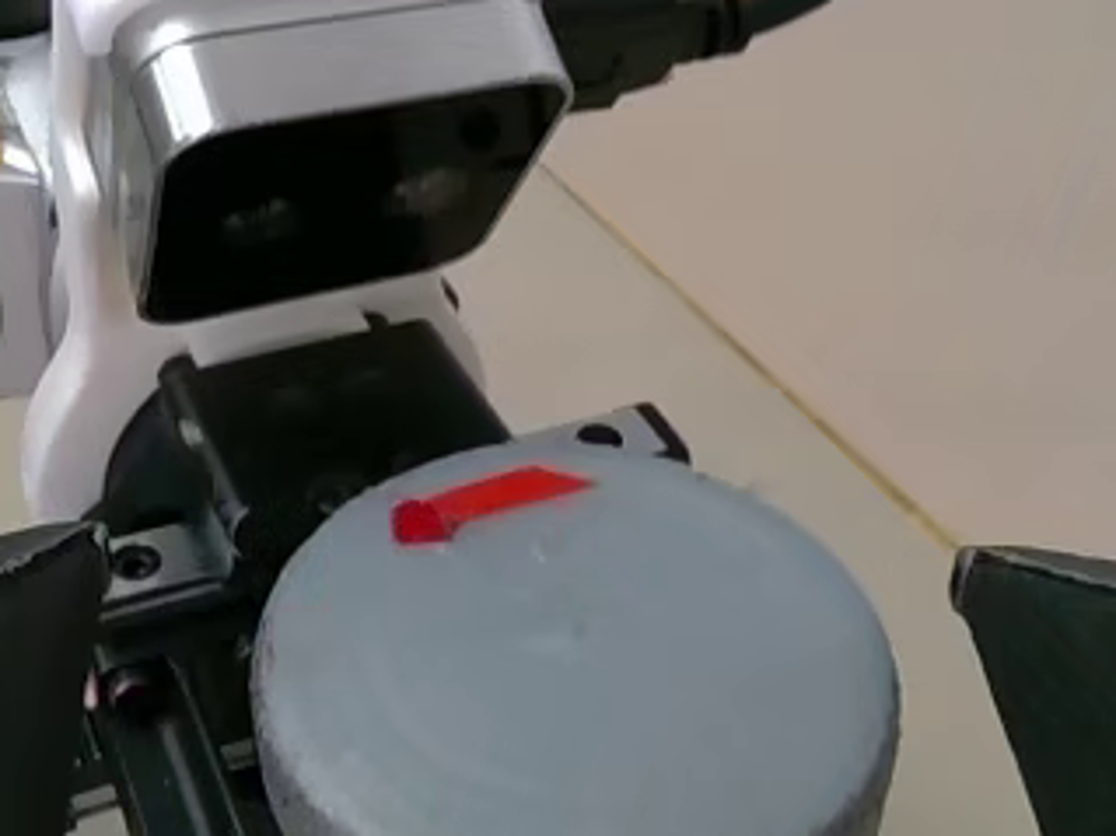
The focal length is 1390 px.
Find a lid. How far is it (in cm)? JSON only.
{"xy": [575, 697], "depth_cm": 9.8}
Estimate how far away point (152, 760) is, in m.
0.14
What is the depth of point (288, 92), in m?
0.12
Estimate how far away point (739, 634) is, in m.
0.10
